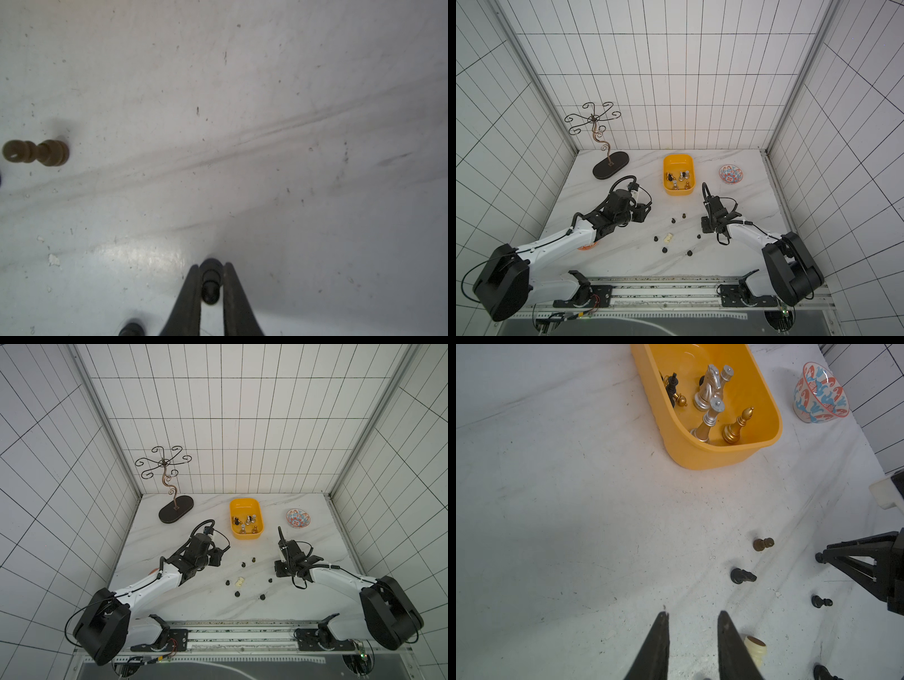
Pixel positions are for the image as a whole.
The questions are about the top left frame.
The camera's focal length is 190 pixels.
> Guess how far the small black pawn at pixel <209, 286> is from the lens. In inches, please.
3.4 in
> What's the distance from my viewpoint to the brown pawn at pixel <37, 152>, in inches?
3.7 in
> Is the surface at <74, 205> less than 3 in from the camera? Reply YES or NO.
NO
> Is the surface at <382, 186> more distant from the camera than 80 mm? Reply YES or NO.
YES
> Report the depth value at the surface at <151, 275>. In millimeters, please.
110 mm
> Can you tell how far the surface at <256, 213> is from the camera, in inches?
4.2 in
